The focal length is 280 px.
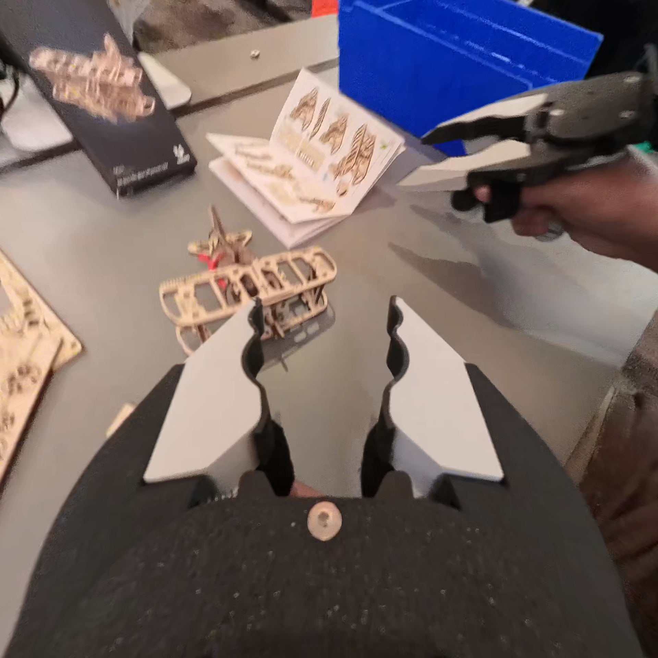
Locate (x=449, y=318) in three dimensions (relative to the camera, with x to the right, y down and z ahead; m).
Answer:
(0.117, -0.010, 0.268)

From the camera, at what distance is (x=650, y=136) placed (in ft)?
0.572

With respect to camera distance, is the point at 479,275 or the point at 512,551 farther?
the point at 479,275

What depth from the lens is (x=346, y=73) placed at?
41.1 cm

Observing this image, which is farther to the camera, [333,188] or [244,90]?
[244,90]

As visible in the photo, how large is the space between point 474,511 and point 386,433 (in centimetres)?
2.6

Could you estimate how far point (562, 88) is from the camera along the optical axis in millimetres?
212

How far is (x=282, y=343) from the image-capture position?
24.4 cm

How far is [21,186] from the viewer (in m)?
0.301

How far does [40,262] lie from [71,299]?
5.8 centimetres

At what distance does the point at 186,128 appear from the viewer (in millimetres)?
371

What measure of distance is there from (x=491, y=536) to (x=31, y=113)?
595 mm

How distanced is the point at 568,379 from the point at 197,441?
30.7cm

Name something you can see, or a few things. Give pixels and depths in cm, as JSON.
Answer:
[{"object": "partly built wooden biplane model", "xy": [245, 284], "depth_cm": 20.4}, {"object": "black kit box", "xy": [99, 103], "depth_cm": 25.9}, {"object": "grey table", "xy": [356, 356], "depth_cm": 24.3}, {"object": "blue plastic bin", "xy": [459, 67], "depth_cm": 30.9}]

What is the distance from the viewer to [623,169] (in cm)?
19.3

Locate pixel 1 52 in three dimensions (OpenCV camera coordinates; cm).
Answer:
(-42.5, -35.9, 35.8)

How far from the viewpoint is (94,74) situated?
0.834ft

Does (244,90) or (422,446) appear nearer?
(422,446)
